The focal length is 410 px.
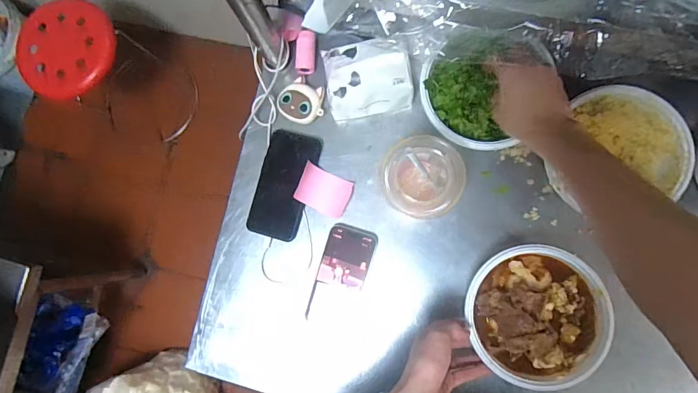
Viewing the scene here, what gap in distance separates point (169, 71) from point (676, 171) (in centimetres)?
152.5

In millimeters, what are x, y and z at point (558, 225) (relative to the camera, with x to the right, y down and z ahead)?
(286, 40, 557)

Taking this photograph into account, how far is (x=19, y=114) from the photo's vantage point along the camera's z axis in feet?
5.609

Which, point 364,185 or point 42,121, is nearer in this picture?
point 364,185

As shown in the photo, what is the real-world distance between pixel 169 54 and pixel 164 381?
1109mm

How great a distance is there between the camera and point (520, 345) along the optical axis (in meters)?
0.495

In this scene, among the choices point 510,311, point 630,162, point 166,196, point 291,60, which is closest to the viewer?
point 510,311

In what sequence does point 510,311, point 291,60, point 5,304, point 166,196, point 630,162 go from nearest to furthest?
1. point 510,311
2. point 630,162
3. point 291,60
4. point 5,304
5. point 166,196

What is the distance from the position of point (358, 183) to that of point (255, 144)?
0.172 m

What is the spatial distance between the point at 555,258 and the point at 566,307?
0.062 metres

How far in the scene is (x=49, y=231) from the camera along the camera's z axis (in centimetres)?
159.7

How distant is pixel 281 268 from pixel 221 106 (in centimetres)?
128.1

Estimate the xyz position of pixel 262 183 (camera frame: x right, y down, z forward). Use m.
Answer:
(-0.131, -0.020, 0.618)

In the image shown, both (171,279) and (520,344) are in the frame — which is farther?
(171,279)

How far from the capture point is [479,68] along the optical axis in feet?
1.772

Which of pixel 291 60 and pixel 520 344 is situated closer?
pixel 520 344

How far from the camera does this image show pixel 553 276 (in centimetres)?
52.0

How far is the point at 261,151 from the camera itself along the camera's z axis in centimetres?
62.8

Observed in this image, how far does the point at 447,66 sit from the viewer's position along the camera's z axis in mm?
549

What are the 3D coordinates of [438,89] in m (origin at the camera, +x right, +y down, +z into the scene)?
(0.122, -0.147, 0.561)

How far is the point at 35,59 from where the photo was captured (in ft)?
3.847

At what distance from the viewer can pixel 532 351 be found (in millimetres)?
495

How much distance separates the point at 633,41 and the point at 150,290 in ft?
5.270
